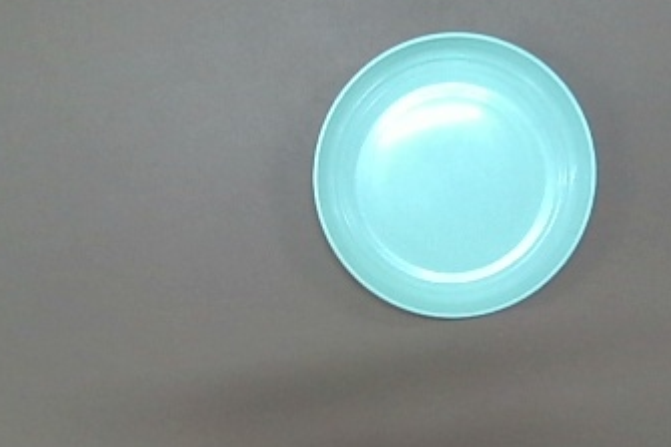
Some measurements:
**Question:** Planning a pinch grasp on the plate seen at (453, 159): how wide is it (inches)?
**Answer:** 8 inches

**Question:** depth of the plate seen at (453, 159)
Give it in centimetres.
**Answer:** 56 centimetres

